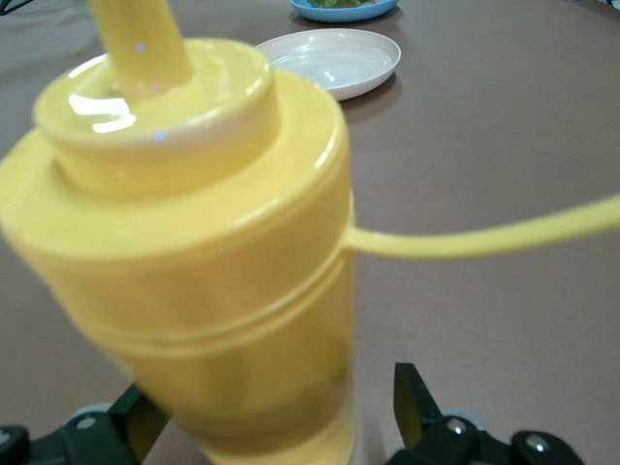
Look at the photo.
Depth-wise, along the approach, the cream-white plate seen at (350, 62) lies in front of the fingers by 34.9 cm.
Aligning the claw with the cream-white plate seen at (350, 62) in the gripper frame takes 6.3 cm right and 24.3 cm up.
